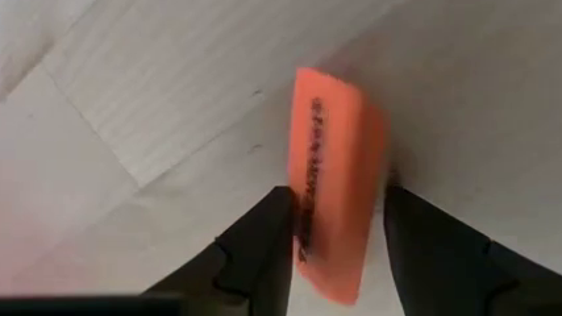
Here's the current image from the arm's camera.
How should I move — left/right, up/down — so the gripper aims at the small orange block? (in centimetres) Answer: The sideways and vertical offset from the gripper's axis to the small orange block is 0.4cm left and 0.8cm up.
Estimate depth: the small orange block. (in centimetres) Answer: From the look of it, the small orange block is 9.7cm from the camera.
